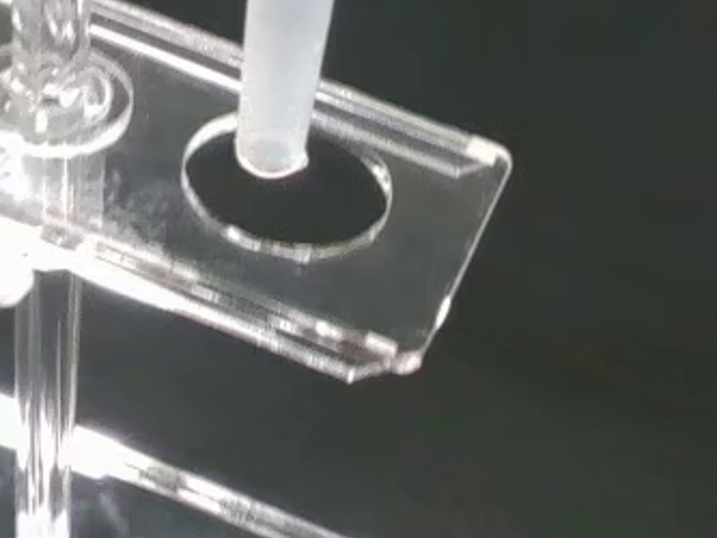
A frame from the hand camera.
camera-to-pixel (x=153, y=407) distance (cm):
47
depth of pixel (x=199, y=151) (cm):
29
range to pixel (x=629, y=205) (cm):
60
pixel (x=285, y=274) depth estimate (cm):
26
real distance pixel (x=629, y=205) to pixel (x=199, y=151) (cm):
35
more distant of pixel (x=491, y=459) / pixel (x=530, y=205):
pixel (x=530, y=205)
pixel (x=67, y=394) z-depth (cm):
36
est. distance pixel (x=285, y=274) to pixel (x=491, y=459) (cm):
24
